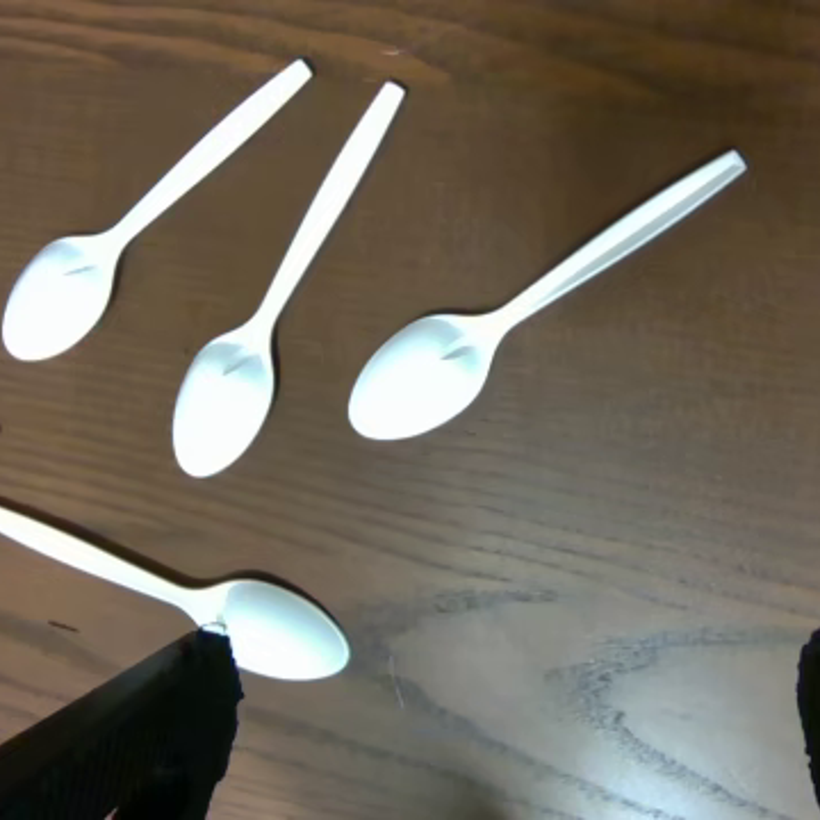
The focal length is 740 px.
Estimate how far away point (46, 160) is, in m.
0.293
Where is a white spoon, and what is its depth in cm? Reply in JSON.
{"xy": [226, 390], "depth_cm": 28.6}
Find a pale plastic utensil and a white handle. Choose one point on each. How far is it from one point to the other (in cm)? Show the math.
Pale plastic utensil: pixel (288, 641), depth ≈ 29.1 cm
White handle: pixel (272, 94), depth ≈ 27.7 cm
Gap across the image ≈ 21.0 cm
Depth gap = 29.1 - 27.7 = 1.4 cm
Straight-line distance = √(gap across the image² + depth gap²) = √(21.0² + 1.4²) = 21.0 cm
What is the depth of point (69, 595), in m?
0.306
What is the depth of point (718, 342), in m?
0.261
